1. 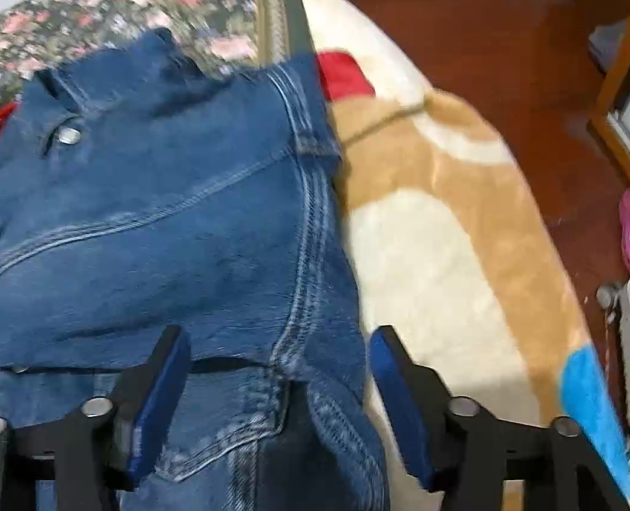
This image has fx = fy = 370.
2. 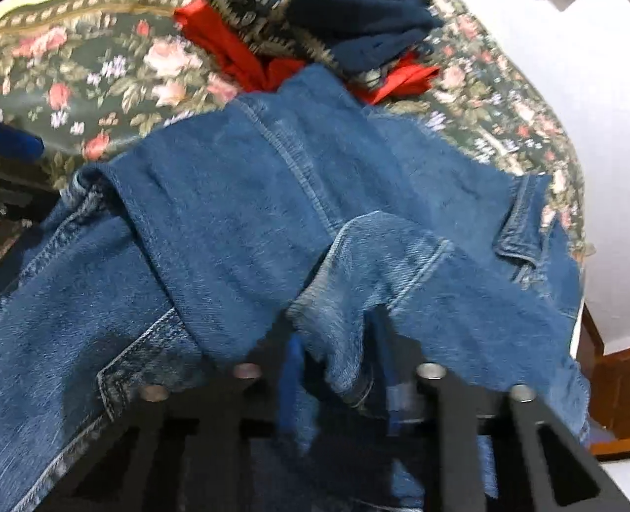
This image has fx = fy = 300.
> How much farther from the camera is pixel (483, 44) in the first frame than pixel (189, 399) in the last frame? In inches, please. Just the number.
39.2
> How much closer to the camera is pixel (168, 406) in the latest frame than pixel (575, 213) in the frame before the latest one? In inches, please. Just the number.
28.3
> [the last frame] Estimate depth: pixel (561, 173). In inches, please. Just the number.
14.8
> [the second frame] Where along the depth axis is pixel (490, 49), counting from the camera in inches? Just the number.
16.7
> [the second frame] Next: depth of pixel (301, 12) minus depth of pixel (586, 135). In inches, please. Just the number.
-24.6
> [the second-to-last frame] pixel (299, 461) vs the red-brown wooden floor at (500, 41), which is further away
red-brown wooden floor at (500, 41)
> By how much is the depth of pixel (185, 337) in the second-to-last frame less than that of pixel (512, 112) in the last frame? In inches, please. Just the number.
12.2
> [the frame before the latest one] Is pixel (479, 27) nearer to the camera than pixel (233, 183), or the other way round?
pixel (233, 183)
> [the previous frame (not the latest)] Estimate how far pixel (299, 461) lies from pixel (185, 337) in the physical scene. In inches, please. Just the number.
3.4
